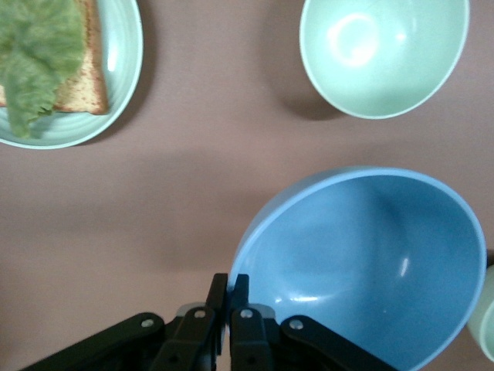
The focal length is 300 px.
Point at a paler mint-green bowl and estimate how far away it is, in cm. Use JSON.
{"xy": [378, 57], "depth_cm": 28.1}
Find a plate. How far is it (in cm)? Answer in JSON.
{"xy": [59, 131], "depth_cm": 28.9}
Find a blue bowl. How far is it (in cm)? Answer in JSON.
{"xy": [371, 251], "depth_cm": 18.7}
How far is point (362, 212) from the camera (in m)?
0.178
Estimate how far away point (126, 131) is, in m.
0.301
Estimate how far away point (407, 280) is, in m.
0.178
